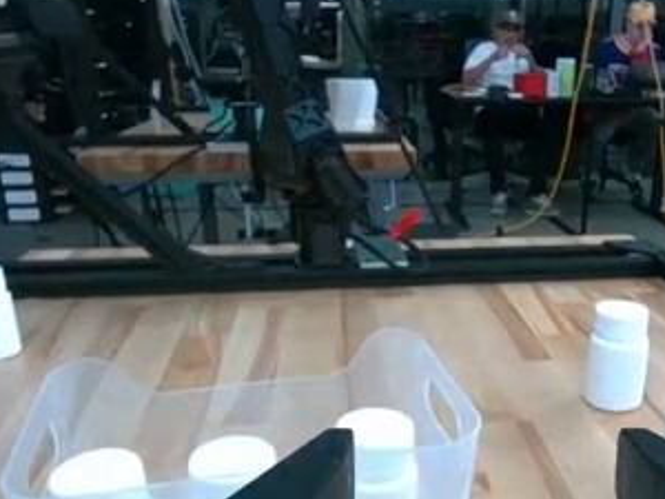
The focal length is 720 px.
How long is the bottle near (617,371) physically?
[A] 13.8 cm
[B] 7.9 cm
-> B
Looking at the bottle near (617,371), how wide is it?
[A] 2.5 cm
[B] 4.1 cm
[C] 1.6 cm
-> B
